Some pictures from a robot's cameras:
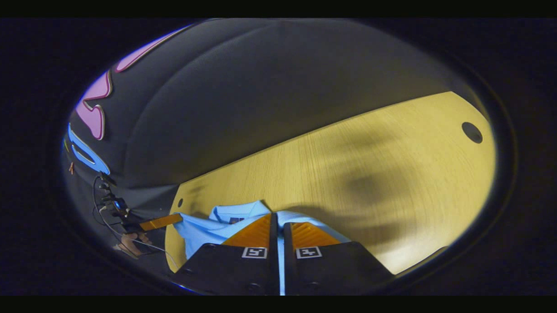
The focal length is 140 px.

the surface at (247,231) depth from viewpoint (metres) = 0.10
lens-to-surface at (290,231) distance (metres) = 0.10
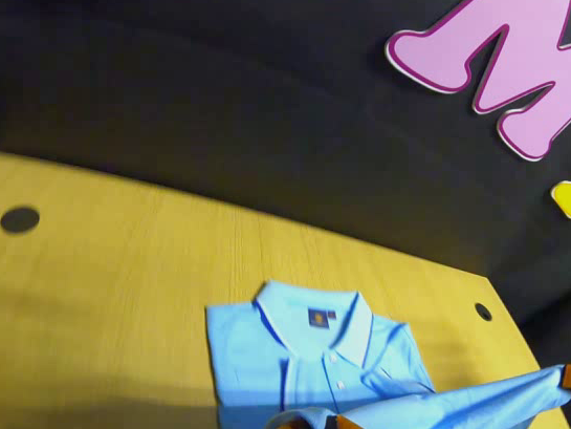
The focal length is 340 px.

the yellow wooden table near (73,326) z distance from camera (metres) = 0.28
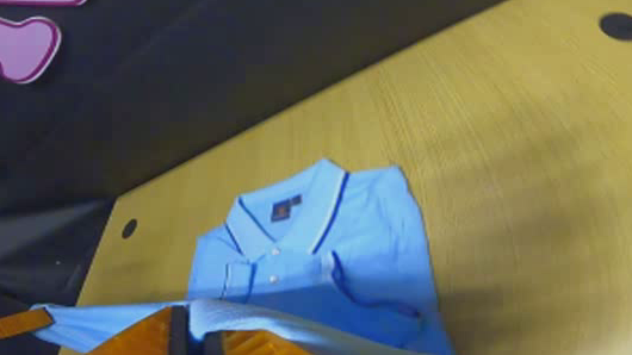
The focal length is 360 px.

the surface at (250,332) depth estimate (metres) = 0.12
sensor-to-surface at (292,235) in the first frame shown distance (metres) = 0.09
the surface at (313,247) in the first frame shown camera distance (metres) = 0.07
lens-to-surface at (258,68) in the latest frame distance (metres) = 0.44
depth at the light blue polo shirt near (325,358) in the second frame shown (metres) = 0.36
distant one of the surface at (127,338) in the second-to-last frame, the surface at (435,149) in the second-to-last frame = surface at (435,149) in the second-to-last frame
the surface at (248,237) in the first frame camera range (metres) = 0.09
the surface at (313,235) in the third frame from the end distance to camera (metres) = 0.09
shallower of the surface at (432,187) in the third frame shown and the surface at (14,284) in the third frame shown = surface at (432,187) in the third frame shown
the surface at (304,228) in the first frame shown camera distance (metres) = 0.10
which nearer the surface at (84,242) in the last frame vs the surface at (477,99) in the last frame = surface at (477,99) in the last frame
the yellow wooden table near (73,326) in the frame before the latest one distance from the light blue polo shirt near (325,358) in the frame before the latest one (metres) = 0.29
